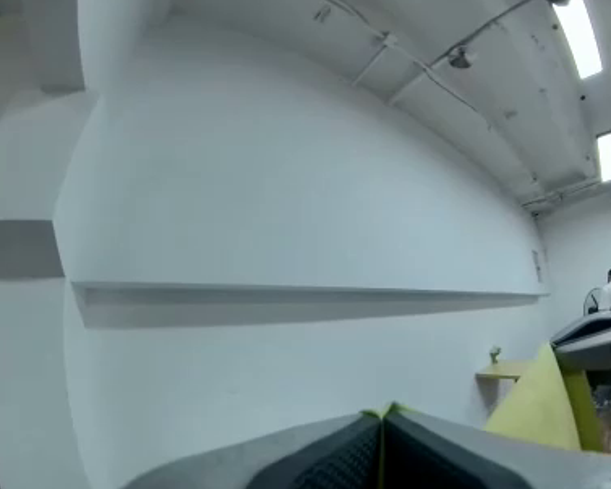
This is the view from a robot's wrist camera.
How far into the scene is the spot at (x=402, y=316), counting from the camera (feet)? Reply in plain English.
Approximately 4.7 ft.
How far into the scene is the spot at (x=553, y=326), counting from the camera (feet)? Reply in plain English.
Approximately 8.8 ft.
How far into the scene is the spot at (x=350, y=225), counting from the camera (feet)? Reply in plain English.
Approximately 4.3 ft.
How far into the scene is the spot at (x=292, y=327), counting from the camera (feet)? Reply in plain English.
Approximately 3.8 ft.
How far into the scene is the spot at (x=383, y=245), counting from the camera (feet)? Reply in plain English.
Approximately 4.5 ft.
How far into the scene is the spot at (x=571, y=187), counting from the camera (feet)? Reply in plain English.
Approximately 8.0 ft.
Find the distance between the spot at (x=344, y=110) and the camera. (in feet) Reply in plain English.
5.3 ft from the camera.
